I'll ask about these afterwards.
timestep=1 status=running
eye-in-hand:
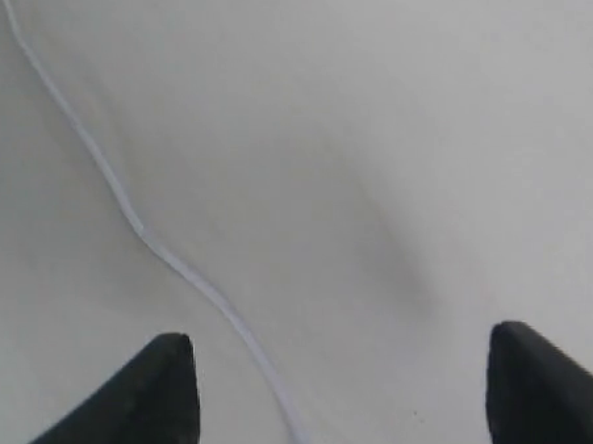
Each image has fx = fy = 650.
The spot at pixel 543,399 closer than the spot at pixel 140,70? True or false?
true
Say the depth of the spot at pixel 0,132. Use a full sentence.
The spot at pixel 0,132 sits 18.4 centimetres from the camera.
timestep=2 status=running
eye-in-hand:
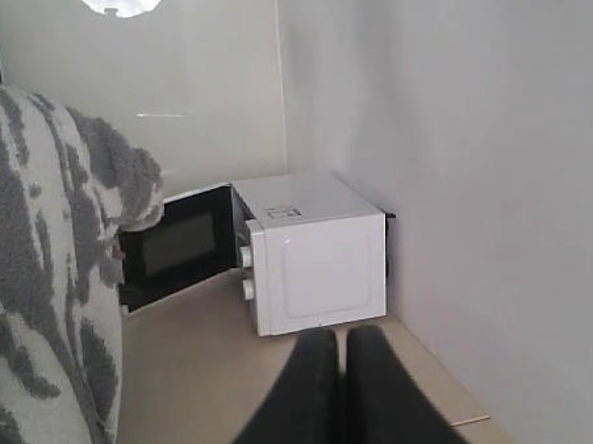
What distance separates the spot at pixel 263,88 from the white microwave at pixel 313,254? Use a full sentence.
The spot at pixel 263,88 and the white microwave at pixel 313,254 are 94.9 centimetres apart.
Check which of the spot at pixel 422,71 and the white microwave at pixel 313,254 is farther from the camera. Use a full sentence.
From the camera's viewpoint, the farther of the spot at pixel 422,71 and the white microwave at pixel 313,254 is the white microwave at pixel 313,254.
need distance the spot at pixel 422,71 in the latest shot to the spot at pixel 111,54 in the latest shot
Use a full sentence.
From the spot at pixel 422,71 in the latest shot to the spot at pixel 111,54 in the latest shot it is 123.9 centimetres.
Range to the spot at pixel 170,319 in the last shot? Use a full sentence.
The spot at pixel 170,319 in the last shot sits 157.2 centimetres from the camera.
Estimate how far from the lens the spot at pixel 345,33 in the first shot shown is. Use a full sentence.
The spot at pixel 345,33 in the first shot shown lies at roughly 18.4 centimetres from the camera.
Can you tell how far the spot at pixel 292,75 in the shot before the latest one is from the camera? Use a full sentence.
The spot at pixel 292,75 in the shot before the latest one appears at a camera distance of 18.1 centimetres.
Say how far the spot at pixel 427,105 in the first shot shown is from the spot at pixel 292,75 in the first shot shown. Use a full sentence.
The straight-line distance between the spot at pixel 427,105 in the first shot shown and the spot at pixel 292,75 in the first shot shown is 3.9 centimetres.
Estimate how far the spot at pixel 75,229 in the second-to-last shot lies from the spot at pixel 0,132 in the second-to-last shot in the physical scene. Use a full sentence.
The actual distance between the spot at pixel 0,132 in the second-to-last shot and the spot at pixel 75,229 in the second-to-last shot is close to 3.8 centimetres.
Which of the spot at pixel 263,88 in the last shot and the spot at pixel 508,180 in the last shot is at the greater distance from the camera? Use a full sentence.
Of the pair the spot at pixel 263,88 in the last shot and the spot at pixel 508,180 in the last shot, the one farther out is the spot at pixel 263,88 in the last shot.
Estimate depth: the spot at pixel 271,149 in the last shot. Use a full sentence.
The estimated depth of the spot at pixel 271,149 in the last shot from the camera is 227.0 centimetres.
